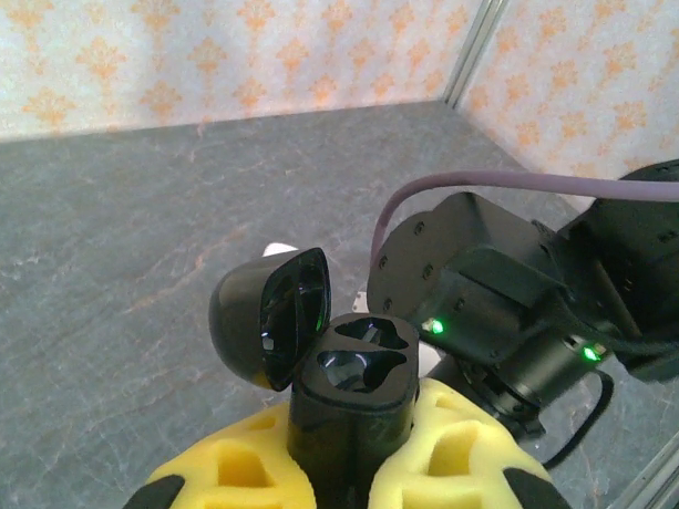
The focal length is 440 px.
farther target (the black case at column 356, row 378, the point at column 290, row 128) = the point at column 290, row 128
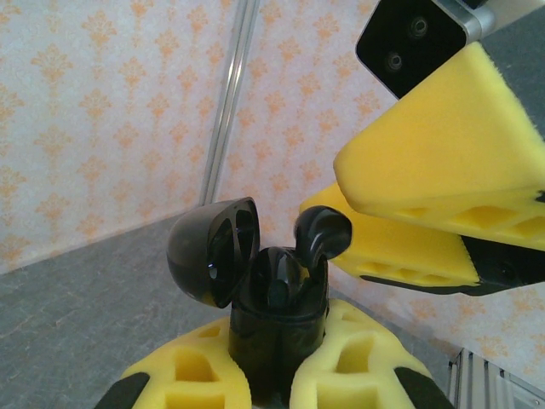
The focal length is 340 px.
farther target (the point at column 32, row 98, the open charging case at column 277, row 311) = the point at column 32, row 98
